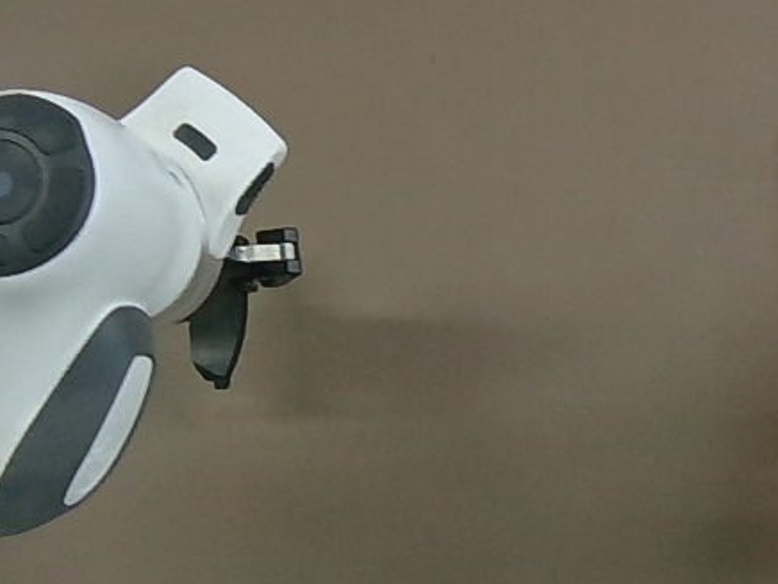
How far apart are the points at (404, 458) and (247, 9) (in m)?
0.342
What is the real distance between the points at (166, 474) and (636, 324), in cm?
34.3
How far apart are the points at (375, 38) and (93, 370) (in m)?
0.470
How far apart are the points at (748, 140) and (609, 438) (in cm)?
23.7
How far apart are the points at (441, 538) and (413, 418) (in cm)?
8.5
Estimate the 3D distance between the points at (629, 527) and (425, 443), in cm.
15.2
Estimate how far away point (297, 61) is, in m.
0.882
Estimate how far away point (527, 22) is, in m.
0.885
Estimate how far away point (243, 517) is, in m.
0.845
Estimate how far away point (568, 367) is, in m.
0.855
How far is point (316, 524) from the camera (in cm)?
84.3
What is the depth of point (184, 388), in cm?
85.1
